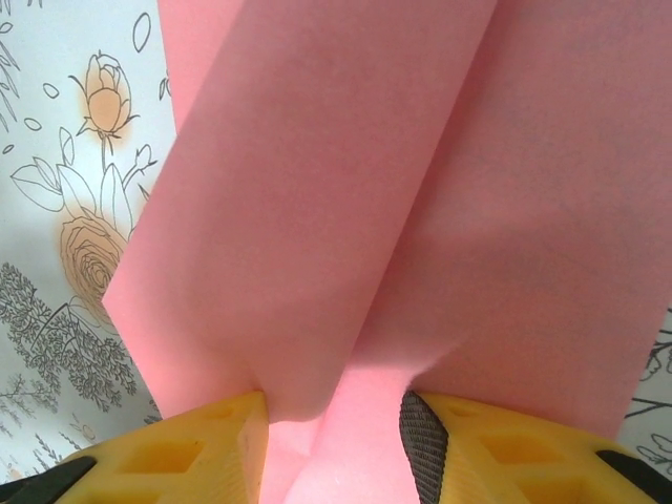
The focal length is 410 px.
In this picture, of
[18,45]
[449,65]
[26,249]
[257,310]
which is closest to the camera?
[449,65]

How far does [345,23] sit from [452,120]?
0.073 feet

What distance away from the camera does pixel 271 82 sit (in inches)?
2.68

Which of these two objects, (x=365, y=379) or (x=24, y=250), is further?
(x=24, y=250)

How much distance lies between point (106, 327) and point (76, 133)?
0.065 meters

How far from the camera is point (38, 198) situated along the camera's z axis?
0.425 ft

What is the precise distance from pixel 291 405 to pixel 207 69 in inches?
2.95

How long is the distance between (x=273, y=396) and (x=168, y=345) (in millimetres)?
27

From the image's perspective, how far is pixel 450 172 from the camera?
7.0 centimetres

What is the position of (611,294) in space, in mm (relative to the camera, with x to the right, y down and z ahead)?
(44, 7, 65)

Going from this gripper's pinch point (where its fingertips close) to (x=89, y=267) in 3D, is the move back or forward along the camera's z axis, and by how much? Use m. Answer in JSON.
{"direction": "forward", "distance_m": 0.037}

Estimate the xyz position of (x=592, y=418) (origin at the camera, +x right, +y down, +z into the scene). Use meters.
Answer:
(0.046, 0.030, 0.074)

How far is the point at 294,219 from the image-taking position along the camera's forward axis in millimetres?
76

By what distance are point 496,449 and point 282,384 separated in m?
0.045

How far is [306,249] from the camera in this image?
7.7 cm

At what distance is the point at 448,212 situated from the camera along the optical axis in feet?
0.237

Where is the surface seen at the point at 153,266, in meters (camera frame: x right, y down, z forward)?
(-0.039, 0.003, 0.086)

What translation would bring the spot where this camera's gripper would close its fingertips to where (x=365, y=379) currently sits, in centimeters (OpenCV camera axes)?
(0.5, -0.6, 0.1)

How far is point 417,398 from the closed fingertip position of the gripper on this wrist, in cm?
1.8

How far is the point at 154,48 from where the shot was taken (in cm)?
8.8

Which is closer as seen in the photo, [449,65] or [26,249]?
[449,65]

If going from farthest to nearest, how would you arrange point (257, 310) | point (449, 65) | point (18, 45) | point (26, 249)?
1. point (26, 249)
2. point (18, 45)
3. point (257, 310)
4. point (449, 65)

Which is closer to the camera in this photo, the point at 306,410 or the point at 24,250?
the point at 306,410

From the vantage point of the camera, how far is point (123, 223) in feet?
0.375

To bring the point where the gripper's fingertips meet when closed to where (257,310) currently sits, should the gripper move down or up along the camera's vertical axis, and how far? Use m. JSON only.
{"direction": "up", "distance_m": 0.024}

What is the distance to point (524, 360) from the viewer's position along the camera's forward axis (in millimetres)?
76

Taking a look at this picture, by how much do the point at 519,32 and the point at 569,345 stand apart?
5.2 centimetres
